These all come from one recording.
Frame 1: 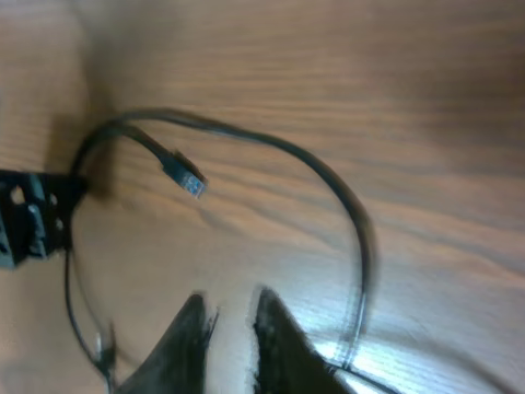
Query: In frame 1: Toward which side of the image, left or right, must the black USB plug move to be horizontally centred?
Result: right
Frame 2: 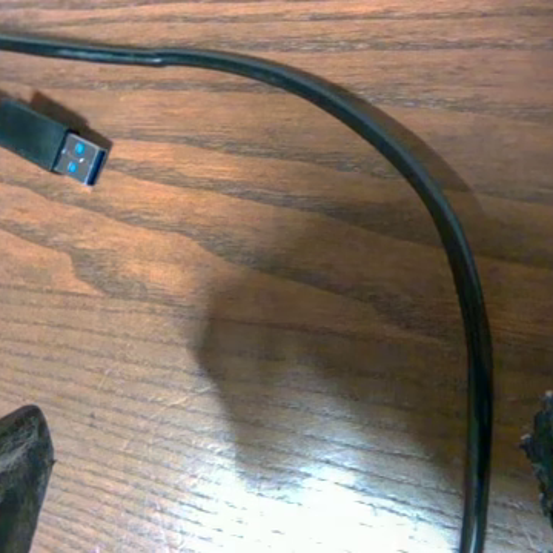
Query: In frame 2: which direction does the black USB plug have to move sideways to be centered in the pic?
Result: right
